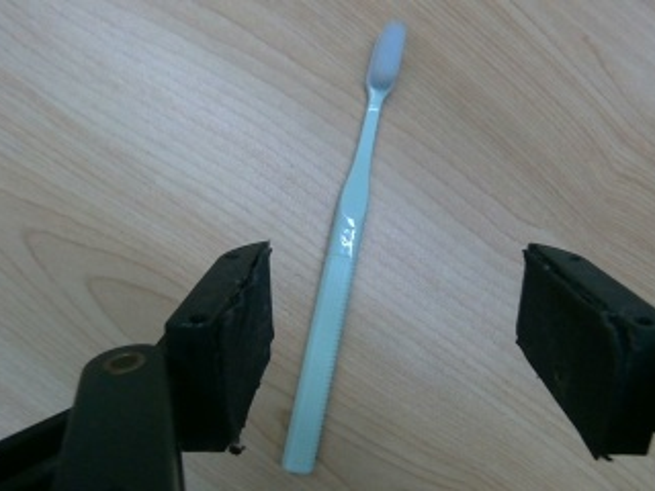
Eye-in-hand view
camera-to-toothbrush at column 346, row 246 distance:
18.0 centimetres
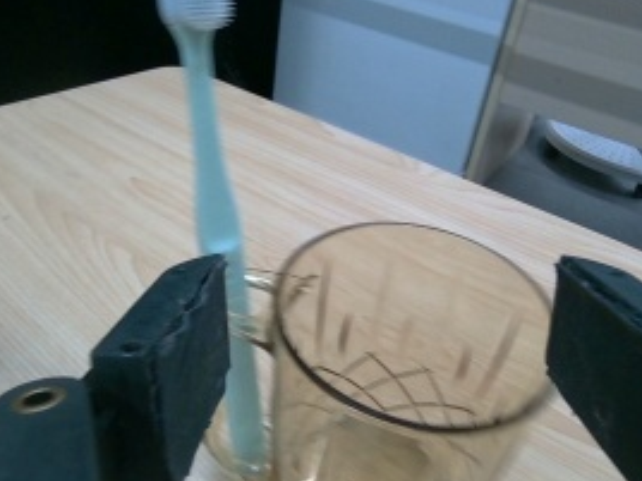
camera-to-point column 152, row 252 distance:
30.1 centimetres
